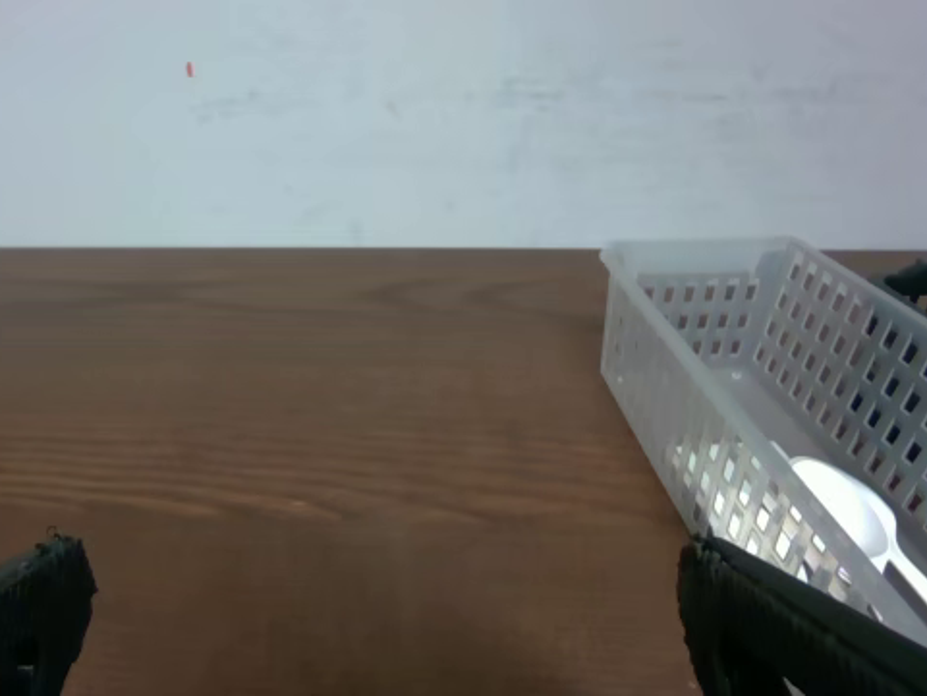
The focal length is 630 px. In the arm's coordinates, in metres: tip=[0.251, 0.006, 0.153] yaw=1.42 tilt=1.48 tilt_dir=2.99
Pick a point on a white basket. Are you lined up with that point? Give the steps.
White basket: pixel (765, 350)
Spot straight below the gripper: below the image
Gap right in the image ≈ 0.252 m
Gap up in the image ≈ 0.284 m
Image right, in the arm's axes = (cos(yaw), sin(yaw)) = (cos(1.42), sin(1.42)) = (0.150, 0.989)
Image up, in the arm's axes = (-sin(yaw), cos(yaw)) = (-0.989, 0.150)
Move = gap right * image right + gap up * image up = 0.252 * (0.150, 0.989) + 0.284 * (-0.989, 0.150) = (-0.243, 0.292) m
Target = tip + move = (0.251, 0.006) + (-0.243, 0.292) = (0.008, 0.298) m
Length of the move = sqrt((-0.243)^2 + 0.292^2) = 0.380 m
Lined up (within 0.02 m)? 0.380 >= 0.02, so no
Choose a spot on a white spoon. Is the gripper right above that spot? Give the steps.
White spoon: pixel (846, 495)
Spot straight below the gripper: below the image
Gap right in the image ≈ 0.228 m
Gap up in the image ≈ 0.158 m
Image right, in the arm's axes = (cos(yaw), sin(yaw)) = (cos(1.42), sin(1.42)) = (0.150, 0.989)
Image up, in the arm's axes = (-sin(yaw), cos(yaw)) = (-0.989, 0.150)
Move = gap right * image right + gap up * image up = 0.228 * (0.150, 0.989) + 0.158 * (-0.989, 0.150) = (-0.122, 0.249) m
Target = tip + move = (0.251, 0.006) + (-0.122, 0.249) = (0.129, 0.255) m
Length of the move = sqrt((-0.122)^2 + 0.249^2) = 0.277 m
Lined up (within 0.02 m)? 0.277 >= 0.02, so no
